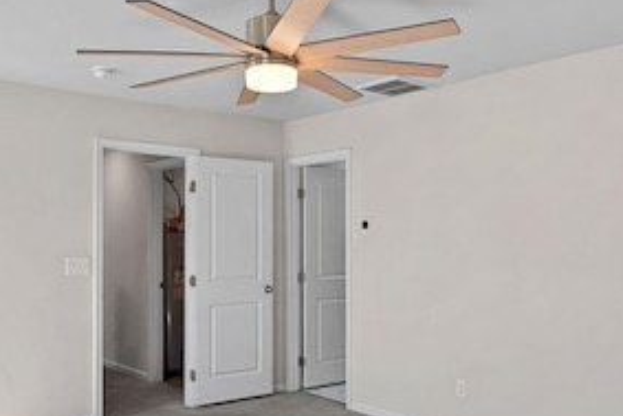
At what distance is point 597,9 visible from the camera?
3.24m

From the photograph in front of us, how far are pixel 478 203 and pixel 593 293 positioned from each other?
3.08ft

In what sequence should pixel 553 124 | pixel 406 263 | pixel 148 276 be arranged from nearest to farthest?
pixel 553 124, pixel 406 263, pixel 148 276

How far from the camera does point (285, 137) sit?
19.6 ft

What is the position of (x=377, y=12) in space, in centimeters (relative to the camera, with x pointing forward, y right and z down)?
(318, 30, -90)

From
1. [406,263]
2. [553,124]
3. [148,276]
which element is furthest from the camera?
[148,276]

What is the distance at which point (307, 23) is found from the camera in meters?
2.32

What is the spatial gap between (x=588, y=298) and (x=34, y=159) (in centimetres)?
364

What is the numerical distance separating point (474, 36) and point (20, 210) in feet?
10.1

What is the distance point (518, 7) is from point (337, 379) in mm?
3982

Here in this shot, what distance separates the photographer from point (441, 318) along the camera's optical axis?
4.65 m

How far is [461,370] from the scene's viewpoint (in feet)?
14.8

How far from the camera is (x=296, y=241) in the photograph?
5.94m

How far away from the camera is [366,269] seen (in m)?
5.20

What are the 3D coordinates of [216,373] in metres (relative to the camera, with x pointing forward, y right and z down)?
(5.36, -0.78, 1.36)

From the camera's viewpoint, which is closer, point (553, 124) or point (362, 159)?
point (553, 124)

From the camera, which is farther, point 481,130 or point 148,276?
point 148,276

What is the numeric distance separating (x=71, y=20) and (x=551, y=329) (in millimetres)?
3171

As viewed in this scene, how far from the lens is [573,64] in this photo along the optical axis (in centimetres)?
401

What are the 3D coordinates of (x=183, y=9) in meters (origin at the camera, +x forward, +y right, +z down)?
(3.08, -0.59, -0.89)

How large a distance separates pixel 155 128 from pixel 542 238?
2911mm

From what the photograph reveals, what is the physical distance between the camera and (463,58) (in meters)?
4.03
